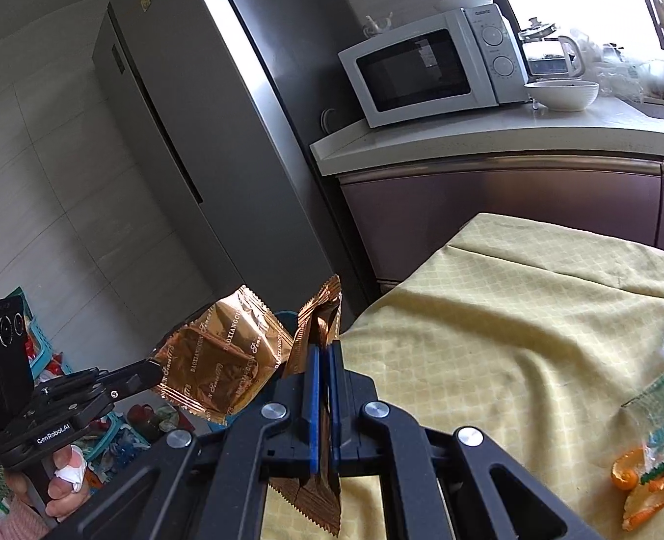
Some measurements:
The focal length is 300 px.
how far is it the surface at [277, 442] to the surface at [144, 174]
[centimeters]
Around 147.0 cm

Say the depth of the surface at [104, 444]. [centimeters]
Around 82.6 cm

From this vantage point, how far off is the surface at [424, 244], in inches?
Around 26.8 in

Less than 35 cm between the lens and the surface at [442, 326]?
Yes

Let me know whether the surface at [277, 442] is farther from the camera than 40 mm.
Yes

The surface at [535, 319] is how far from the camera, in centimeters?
Around 20.3 cm

